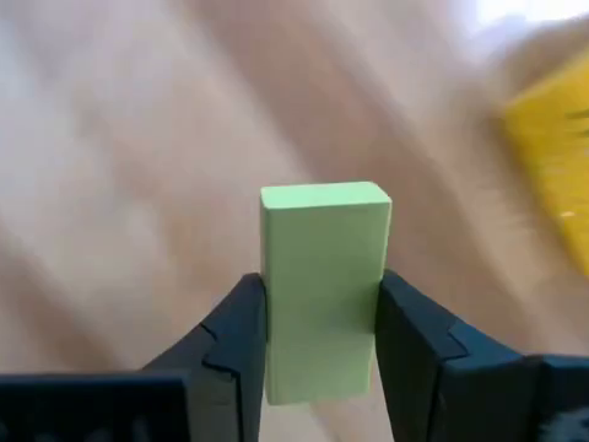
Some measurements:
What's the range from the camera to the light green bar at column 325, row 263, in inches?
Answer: Approximately 3.7 inches.
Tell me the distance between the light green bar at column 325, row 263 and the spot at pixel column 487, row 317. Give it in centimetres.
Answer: Approximately 11.3 centimetres.
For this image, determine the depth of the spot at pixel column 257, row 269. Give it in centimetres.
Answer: Approximately 14.2 centimetres.
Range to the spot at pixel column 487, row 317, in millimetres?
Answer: Approximately 173 millimetres.
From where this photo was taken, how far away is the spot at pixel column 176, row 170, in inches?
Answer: Approximately 5.2 inches.
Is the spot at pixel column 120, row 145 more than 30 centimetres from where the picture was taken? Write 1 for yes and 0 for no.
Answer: 0
